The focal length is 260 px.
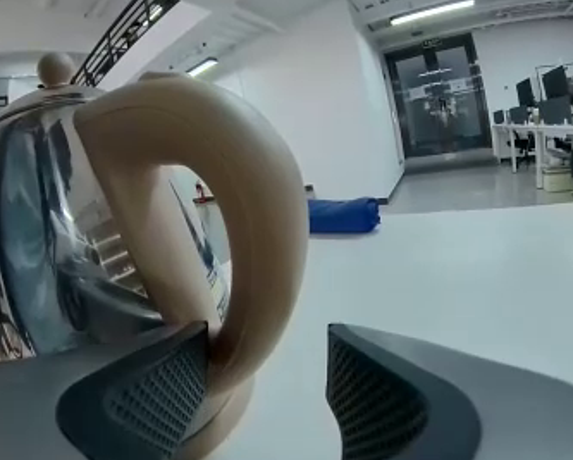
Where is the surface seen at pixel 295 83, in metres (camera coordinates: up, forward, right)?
(2.027, 3.302, 0.135)

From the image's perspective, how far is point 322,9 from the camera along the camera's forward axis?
9.024 feet

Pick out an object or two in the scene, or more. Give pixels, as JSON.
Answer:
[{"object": "handle", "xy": [243, 198]}]

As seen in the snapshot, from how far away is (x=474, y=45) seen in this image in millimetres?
3548

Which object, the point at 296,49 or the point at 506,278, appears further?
the point at 296,49

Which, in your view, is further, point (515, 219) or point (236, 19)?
point (236, 19)

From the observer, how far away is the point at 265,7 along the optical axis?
8.613 feet

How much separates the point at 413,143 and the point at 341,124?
2364 millimetres

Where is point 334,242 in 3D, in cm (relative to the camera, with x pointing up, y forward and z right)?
(-1.9, 39.5, 7.3)

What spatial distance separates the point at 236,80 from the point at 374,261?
4.239m

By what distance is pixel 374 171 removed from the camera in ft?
10.704

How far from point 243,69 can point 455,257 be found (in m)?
4.238

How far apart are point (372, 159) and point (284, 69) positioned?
1.764 meters

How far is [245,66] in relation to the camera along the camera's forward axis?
11.613 ft

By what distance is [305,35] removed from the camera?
298.0 centimetres

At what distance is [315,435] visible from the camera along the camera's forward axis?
0.123 m

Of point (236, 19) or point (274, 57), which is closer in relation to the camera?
point (236, 19)

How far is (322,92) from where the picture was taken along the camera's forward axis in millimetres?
3183
